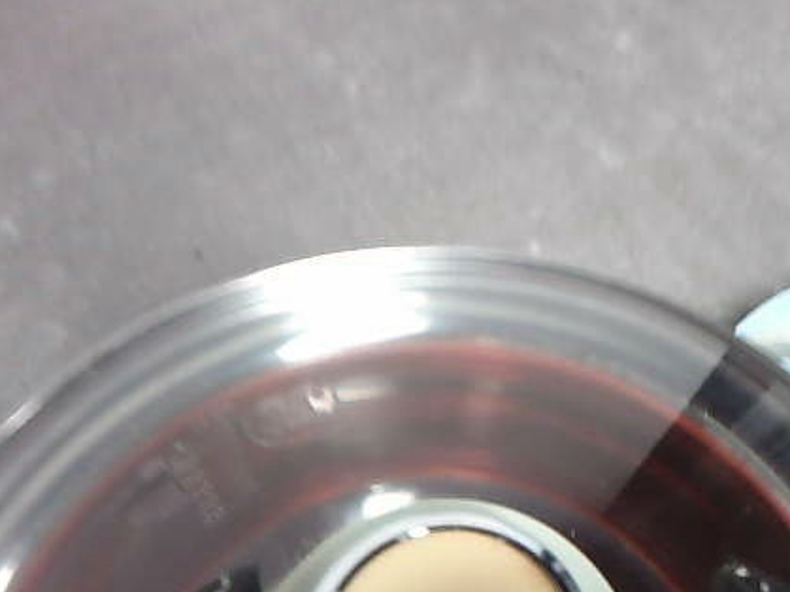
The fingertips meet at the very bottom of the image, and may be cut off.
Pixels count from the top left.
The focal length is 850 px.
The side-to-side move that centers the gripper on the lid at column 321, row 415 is 5 centimeters left.
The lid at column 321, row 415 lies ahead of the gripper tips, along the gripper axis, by 10 centimeters.
